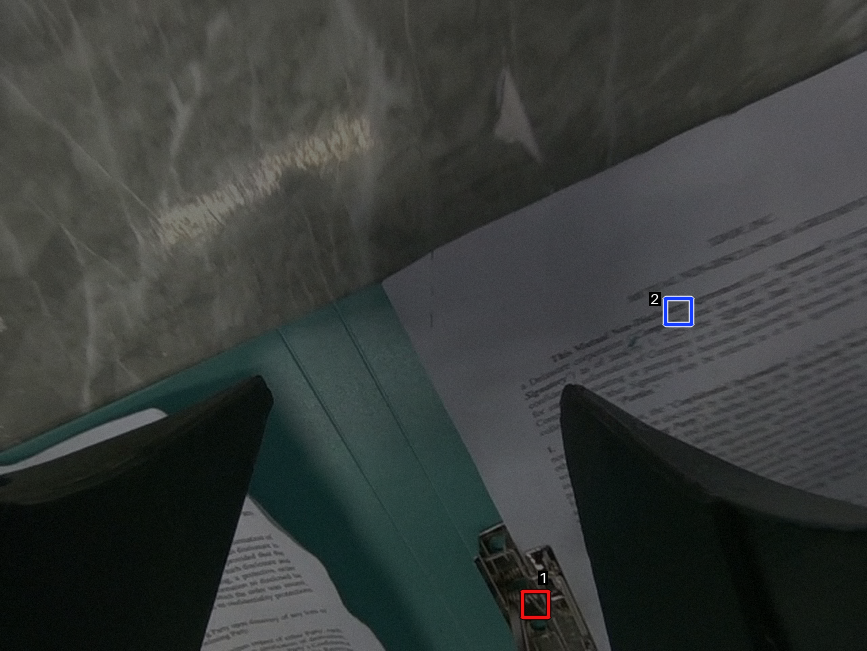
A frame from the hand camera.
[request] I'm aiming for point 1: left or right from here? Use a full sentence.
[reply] To center on point 1, the arm must translate right.
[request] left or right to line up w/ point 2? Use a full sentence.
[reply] Point 2 is positioned to the gripper's right.
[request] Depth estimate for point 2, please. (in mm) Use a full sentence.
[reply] Point 2 sits 171 mm from the camera.
